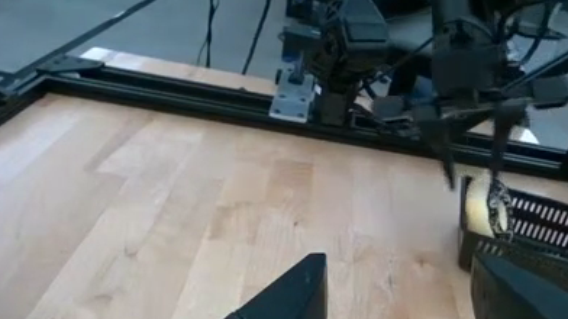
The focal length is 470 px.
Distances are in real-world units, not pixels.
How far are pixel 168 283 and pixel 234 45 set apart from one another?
3.12 meters

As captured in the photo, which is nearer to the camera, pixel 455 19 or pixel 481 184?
pixel 455 19

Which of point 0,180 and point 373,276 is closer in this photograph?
point 373,276

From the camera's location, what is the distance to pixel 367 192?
53.5 cm

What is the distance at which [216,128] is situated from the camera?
2.041 feet

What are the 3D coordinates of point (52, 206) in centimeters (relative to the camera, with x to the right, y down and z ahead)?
(-20.5, 4.3, 45.3)

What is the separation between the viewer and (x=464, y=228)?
42.0 centimetres

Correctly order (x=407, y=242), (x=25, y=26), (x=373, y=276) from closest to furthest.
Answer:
1. (x=373, y=276)
2. (x=407, y=242)
3. (x=25, y=26)

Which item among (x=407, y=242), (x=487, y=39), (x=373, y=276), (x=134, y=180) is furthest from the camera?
(x=134, y=180)

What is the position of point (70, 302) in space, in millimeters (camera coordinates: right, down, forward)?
(-154, 105, 362)

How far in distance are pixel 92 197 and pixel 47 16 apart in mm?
3429

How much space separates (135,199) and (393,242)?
0.838 feet

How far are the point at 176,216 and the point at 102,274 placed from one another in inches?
3.56

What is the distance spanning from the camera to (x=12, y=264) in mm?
387

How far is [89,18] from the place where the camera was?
3.54 metres

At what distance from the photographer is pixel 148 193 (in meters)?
0.49

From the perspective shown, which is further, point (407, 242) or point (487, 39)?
point (407, 242)

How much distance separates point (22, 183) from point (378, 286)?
346mm

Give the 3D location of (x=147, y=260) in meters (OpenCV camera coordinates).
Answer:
(-0.112, 0.084, 0.406)

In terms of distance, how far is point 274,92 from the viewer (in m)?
0.73

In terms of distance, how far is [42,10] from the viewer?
3.55 m

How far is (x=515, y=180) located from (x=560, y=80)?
0.854 ft

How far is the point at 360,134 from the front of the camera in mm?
629
